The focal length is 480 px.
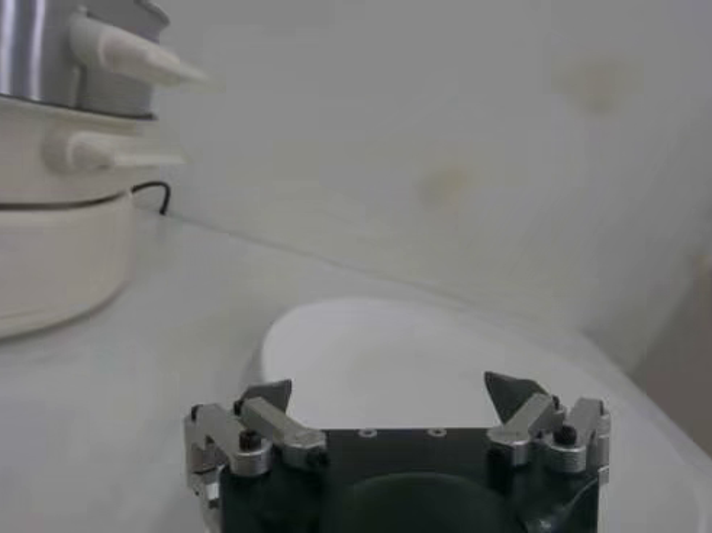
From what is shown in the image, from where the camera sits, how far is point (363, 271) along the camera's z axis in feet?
2.187

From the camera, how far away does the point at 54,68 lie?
0.847ft

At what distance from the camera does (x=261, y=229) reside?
65.9 centimetres

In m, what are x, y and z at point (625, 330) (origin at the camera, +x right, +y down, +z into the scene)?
(0.398, 0.095, 0.689)

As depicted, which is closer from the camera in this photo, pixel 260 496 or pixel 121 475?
pixel 260 496

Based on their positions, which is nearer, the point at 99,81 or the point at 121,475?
the point at 121,475

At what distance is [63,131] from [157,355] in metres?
0.157

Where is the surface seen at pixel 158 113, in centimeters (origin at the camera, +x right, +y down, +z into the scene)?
(-25.5, -19.8, 62.7)

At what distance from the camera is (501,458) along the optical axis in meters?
0.148

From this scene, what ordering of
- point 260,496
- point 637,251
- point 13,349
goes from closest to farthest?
1. point 260,496
2. point 13,349
3. point 637,251

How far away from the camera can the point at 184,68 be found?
312mm

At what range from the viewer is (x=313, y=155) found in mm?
635

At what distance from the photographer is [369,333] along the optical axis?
43.9 centimetres

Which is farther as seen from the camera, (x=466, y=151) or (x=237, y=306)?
(x=466, y=151)

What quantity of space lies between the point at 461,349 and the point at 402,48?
384mm

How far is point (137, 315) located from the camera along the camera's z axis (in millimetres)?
386

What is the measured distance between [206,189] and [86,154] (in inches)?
15.14

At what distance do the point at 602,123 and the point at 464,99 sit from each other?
0.186m

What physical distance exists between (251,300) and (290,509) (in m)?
0.358

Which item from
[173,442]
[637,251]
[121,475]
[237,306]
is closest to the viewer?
[121,475]

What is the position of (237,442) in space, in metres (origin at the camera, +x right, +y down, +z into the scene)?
(-0.037, 0.055, 0.149)

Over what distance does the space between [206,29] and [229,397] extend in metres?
0.502

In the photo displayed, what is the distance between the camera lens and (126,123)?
30.7 centimetres
